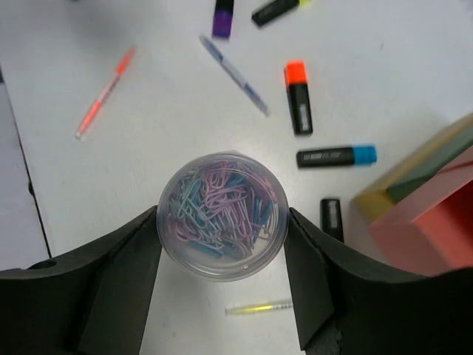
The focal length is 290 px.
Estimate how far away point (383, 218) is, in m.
0.216
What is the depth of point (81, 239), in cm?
35.2
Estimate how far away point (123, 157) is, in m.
0.377
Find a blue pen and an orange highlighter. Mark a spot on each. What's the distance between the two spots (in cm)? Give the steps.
Blue pen: at (227, 66), depth ≈ 41.2 cm
Orange highlighter: at (123, 64), depth ≈ 40.2 cm
Offset in the image plane ≈ 14.5 cm
Depth offset = 41.2 - 40.2 = 1.0 cm
Distance = √(offset in the image plane² + depth offset²) = √(14.5² + 1.0²) = 14.5 cm
